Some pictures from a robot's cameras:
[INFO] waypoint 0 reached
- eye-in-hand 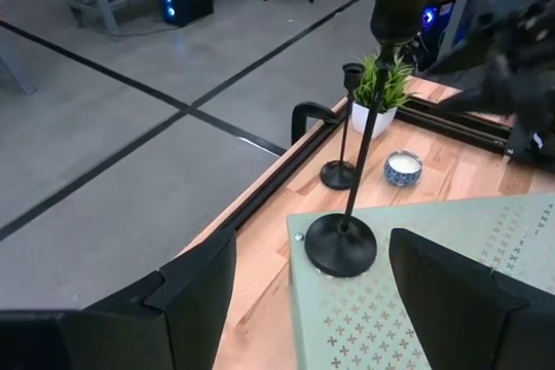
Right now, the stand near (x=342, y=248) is 0.209 m from the gripper tips.
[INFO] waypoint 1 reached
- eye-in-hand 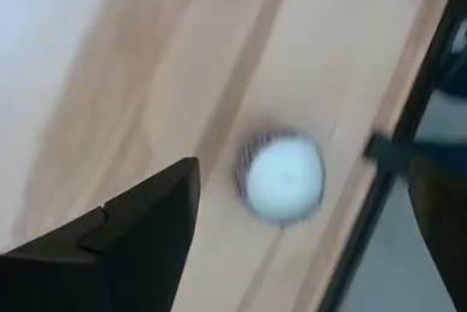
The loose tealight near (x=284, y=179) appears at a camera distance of 0.258 m.
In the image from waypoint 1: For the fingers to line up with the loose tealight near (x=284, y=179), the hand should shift 0.002 m left.
